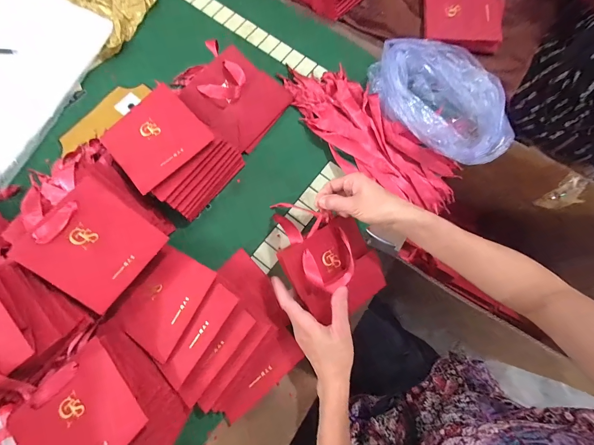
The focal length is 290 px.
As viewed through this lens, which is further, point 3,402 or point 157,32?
point 157,32

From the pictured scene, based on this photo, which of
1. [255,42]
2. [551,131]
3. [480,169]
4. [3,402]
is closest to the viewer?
[3,402]

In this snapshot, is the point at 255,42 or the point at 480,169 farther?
the point at 480,169

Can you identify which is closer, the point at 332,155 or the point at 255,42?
the point at 332,155

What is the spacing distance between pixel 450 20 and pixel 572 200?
1.445 feet

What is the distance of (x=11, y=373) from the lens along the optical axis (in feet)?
1.159

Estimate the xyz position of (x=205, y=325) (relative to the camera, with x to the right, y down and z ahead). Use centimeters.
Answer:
(-12.9, 14.7, 40.9)

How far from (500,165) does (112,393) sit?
36.96 inches

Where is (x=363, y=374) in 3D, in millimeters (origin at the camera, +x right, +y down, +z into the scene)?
(126, 286, 543)

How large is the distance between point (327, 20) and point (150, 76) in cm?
37.5

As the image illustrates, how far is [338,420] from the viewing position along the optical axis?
1.149 feet

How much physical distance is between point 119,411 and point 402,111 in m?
0.579

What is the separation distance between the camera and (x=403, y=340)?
525mm

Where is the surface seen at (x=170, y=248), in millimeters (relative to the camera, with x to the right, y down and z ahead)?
(-201, 42, 460)

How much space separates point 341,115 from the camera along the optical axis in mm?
520

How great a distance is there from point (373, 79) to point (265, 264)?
381 mm

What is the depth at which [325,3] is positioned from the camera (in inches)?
22.74

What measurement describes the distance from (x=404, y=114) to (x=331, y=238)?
0.789ft

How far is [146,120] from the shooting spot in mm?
470

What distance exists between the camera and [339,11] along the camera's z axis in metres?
0.582

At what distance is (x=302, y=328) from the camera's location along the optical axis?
377 millimetres

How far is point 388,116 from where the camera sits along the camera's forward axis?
50.6cm

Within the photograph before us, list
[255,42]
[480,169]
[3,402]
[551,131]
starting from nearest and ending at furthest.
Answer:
[3,402] → [255,42] → [551,131] → [480,169]
